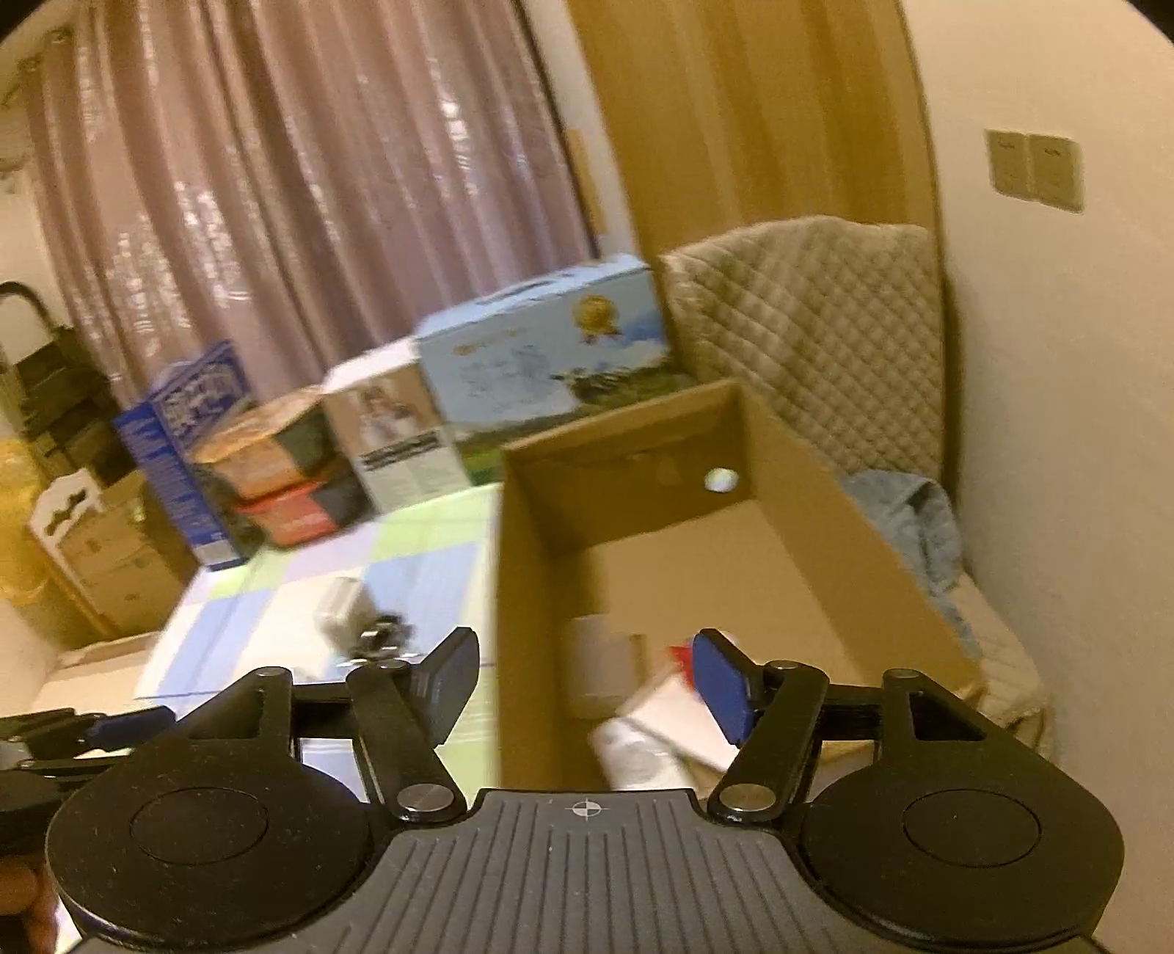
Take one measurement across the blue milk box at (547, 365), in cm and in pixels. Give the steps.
Actual span ≈ 27.3 cm
Opposite edges: (439, 406), (662, 323)
Apparent span = sqrt((662 - 439)^2 + (406 - 323)^2) = 238 px
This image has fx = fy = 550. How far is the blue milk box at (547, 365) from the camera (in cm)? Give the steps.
Depth = focal length * actual span / apparent span = 550 * 27.3 / 238 = 63.1 cm
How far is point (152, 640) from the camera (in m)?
1.080
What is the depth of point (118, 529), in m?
1.014
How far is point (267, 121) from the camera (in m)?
1.094
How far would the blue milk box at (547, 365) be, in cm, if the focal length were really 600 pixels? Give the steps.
Depth = focal length * actual span / apparent span = 600 * 27.3 / 238 = 68.8 cm
